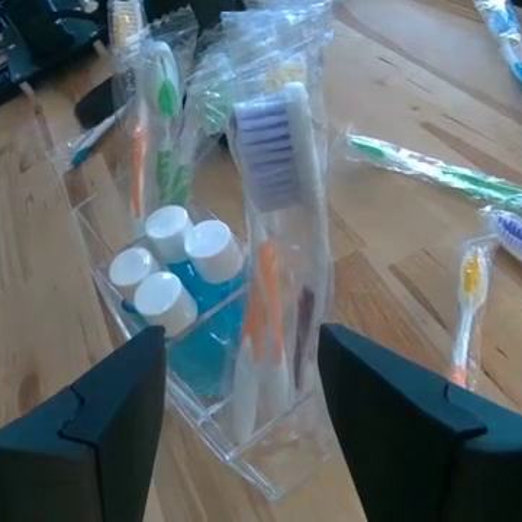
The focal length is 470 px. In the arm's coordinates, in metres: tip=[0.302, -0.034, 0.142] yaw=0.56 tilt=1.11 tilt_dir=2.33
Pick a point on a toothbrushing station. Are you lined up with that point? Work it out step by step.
Toothbrushing station: pixel (196, 312)
Where the gripper would land if lowered vertically: (347, 499)
Error right in the image ≈ -0.042 m
Error up in the image ≈ 0.062 m
Image right, in the arm's axes = (cos(yaw), sin(yaw)) = (cos(0.56), sin(0.56)) = (0.847, 0.531)
Image up, in the arm's axes = (-sin(yaw), cos(yaw)) = (-0.531, 0.847)
Move = error right * image right + error up * image up = -0.042 * (0.847, 0.531) + 0.062 * (-0.531, 0.847) = (-0.068, 0.030) m
Target = tip + move = (0.302, -0.034) + (-0.068, 0.030) = (0.234, -0.004) m
Length of the move = sqrt((-0.068)^2 + 0.030^2) = 0.074 m
Lined up (within 0.02 m)? 0.074 >= 0.02, so no
